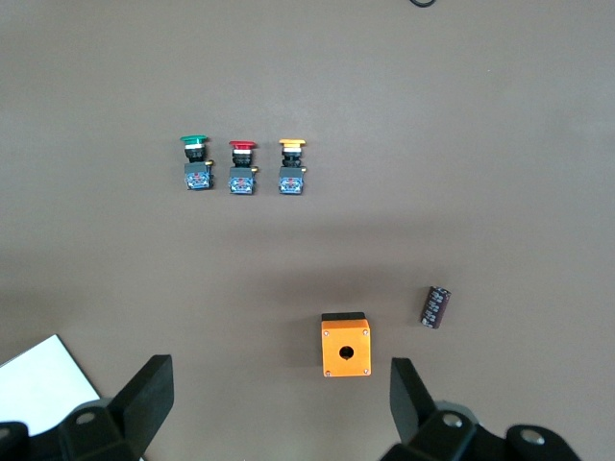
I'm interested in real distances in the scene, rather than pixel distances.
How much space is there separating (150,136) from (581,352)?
0.789 meters

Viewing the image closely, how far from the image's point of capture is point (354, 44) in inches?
21.26

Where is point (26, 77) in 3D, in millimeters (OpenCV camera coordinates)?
(-427, -233, 555)

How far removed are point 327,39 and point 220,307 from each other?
44.8cm

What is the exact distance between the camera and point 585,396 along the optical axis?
25.05 inches

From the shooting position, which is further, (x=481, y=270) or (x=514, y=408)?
(x=514, y=408)

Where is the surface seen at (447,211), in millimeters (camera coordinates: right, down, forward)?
(215, -32, 582)

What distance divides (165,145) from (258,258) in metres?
0.227

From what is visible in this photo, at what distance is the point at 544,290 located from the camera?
1.978 ft

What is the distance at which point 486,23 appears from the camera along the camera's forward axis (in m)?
0.532

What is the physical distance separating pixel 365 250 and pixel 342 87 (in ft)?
0.822

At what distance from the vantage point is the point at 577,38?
0.534 m

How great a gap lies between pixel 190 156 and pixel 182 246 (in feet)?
0.482

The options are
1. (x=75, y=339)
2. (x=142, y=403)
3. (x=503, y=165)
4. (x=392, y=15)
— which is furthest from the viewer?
(x=75, y=339)

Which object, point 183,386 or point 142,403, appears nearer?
point 142,403

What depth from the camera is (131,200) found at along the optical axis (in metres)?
0.586

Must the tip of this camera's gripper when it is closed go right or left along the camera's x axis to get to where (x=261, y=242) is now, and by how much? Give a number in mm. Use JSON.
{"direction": "left", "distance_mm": 66}

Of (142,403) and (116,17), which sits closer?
(142,403)

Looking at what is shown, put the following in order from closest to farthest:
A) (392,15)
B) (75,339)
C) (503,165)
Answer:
(392,15) < (503,165) < (75,339)

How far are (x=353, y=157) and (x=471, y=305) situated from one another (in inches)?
12.25

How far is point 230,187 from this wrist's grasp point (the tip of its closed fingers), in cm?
42.7

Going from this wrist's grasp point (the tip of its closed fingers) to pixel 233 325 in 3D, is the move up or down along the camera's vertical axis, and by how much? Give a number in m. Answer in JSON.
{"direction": "down", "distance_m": 0.096}

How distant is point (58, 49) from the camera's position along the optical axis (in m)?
0.547

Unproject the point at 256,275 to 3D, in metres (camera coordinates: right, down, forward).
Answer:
(-0.088, 0.070, 0.605)

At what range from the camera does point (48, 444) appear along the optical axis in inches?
4.10

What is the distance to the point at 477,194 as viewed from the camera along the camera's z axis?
0.577 m

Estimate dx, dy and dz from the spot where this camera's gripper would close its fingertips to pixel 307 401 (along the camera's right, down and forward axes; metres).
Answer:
(0.006, 0.237, 0.482)
